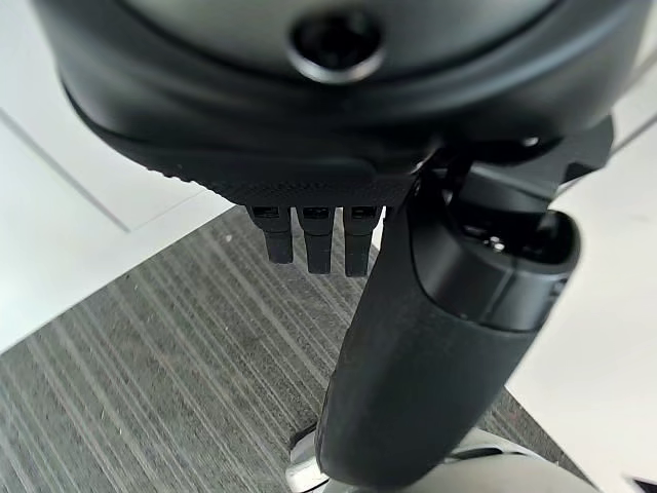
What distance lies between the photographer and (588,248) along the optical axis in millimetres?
290

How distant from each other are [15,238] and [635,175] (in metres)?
0.660

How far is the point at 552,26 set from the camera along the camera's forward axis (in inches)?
1.51

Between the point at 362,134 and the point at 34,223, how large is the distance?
1.732 ft

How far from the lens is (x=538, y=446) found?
56.2 centimetres

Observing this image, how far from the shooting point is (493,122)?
50mm

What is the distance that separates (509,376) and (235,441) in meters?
0.569

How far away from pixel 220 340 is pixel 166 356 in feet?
0.300

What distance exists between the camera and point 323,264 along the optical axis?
0.177m

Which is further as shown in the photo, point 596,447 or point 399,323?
point 596,447

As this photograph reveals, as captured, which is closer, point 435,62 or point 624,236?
point 435,62

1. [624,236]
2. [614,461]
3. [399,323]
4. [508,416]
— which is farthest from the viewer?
[508,416]

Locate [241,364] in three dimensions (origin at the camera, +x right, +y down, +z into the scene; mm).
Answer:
(-182, 186, 555)

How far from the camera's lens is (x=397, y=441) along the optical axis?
0.078 m

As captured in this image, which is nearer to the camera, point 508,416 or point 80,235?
point 80,235

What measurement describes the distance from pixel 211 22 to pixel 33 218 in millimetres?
513

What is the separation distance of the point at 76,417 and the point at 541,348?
28.73 inches

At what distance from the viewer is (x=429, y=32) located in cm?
4.0

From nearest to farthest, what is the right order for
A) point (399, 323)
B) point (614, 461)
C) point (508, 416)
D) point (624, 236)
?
point (399, 323), point (624, 236), point (614, 461), point (508, 416)

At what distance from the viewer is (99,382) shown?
0.521 metres

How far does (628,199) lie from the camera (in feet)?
0.782

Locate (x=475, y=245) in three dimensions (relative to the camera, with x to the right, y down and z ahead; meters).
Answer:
(0.024, -0.002, 0.056)

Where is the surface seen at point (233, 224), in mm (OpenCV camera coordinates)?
(-229, -74, 645)
